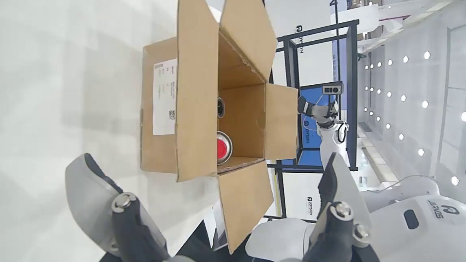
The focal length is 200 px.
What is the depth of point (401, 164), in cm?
476.2
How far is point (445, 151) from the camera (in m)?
3.625
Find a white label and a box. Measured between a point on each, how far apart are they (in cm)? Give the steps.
White label: at (164, 71), depth ≈ 34.0 cm
Box: at (211, 60), depth ≈ 25.8 cm
Offset in the image plane ≈ 9.5 cm
Depth offset = 34.0 - 25.8 = 8.2 cm
Total distance = sqrt(offset in the image plane^2 + depth offset^2) = sqrt(9.5^2 + 8.2^2) = 12.5 cm
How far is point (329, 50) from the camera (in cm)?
283.1
